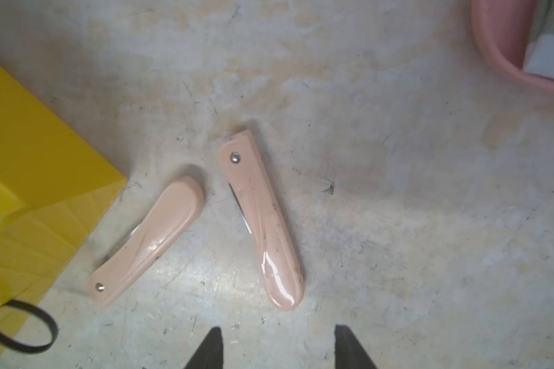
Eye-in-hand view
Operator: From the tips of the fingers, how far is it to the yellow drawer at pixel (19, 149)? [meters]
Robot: Something like 0.134 m.
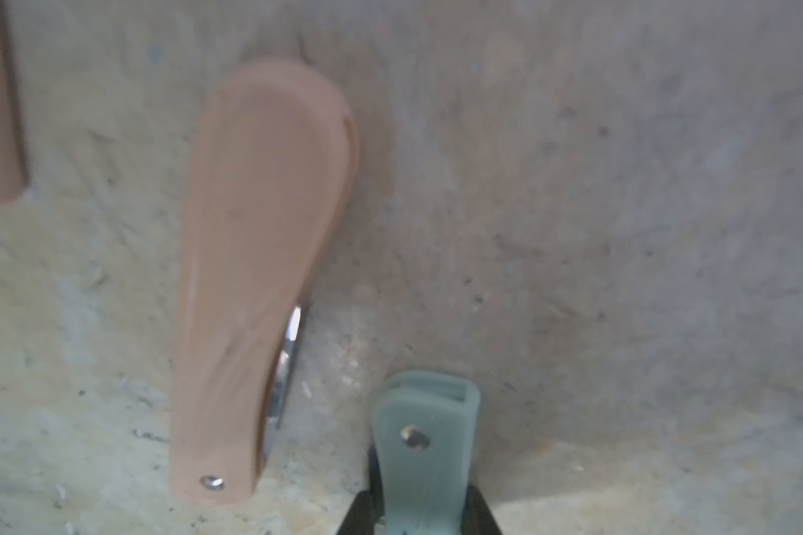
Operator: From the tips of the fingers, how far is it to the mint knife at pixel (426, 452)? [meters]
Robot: Something like 0.023 m.
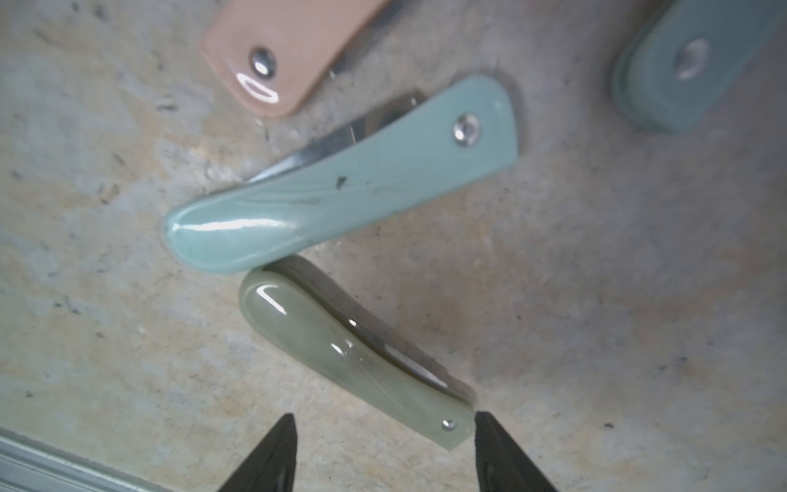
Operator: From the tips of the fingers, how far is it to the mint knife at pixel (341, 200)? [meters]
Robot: Something like 0.070 m.
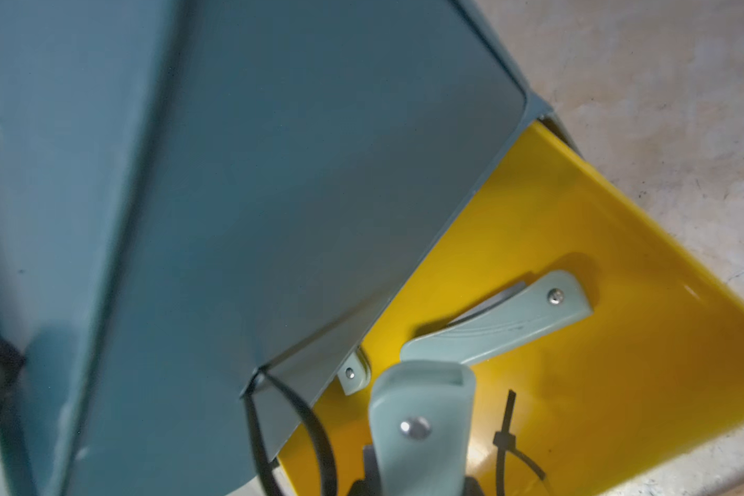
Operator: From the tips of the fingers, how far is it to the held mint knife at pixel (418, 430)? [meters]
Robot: Something like 0.027 m.
